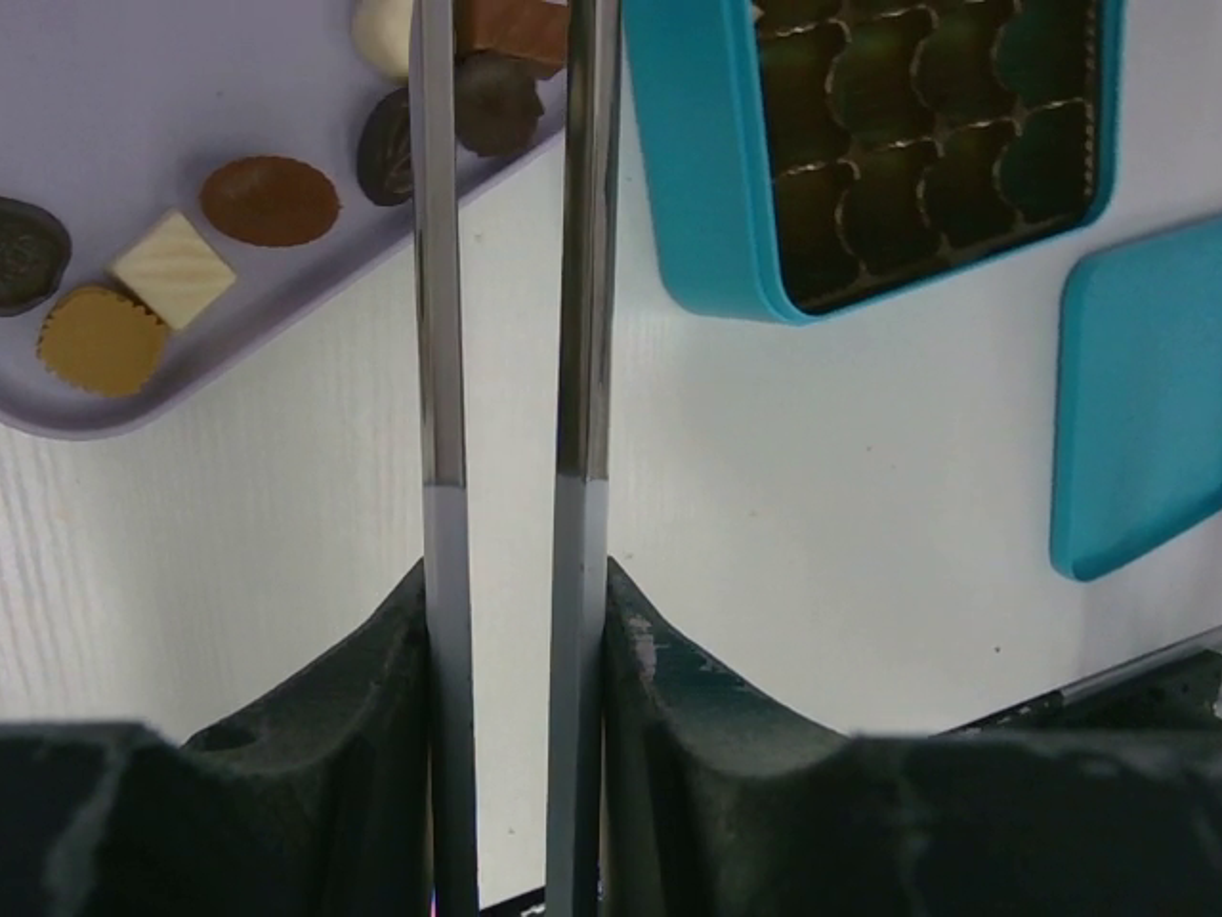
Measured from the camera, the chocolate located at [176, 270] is 0.220 meters away.
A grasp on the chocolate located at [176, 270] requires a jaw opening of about 0.023 meters.
